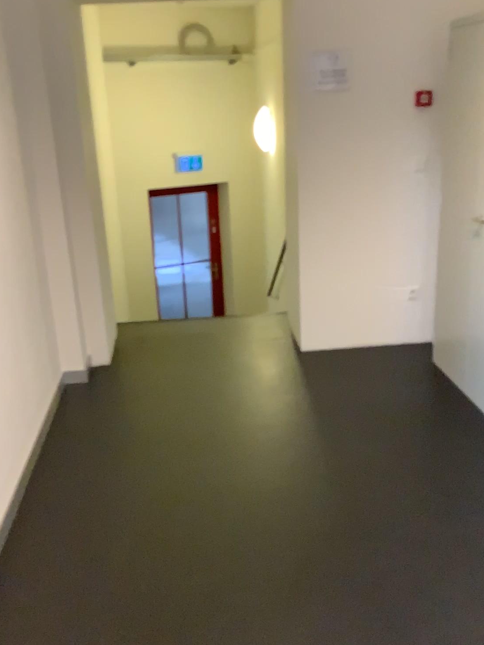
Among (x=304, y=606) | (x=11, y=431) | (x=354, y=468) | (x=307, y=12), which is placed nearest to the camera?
(x=304, y=606)

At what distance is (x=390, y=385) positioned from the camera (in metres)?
3.88

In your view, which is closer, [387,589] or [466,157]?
[387,589]

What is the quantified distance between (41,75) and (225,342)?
6.70ft

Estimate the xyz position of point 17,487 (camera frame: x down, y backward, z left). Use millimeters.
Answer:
(685, -2863, 929)

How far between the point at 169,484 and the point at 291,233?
192cm

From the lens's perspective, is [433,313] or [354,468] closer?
[354,468]

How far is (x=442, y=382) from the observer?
12.7 feet

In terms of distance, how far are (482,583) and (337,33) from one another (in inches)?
117

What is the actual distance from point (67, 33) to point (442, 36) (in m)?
2.11

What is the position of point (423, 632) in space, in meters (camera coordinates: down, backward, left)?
(0.95, -2.09, -0.55)

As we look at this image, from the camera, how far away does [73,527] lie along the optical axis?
8.80 ft

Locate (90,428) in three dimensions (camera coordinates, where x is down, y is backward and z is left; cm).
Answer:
(54, -351, 77)

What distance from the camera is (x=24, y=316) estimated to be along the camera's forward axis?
128 inches

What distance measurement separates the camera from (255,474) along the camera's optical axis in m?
3.03

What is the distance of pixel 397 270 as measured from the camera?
4368mm

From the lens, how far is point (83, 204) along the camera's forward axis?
4145 millimetres

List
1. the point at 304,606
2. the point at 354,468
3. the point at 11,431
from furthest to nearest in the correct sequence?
the point at 354,468 > the point at 11,431 > the point at 304,606

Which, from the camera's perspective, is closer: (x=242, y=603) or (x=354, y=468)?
(x=242, y=603)

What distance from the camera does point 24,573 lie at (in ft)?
7.95

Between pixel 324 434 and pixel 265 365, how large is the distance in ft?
3.25

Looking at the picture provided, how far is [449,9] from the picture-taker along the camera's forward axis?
3.88 metres

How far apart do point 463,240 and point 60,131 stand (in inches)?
89.8
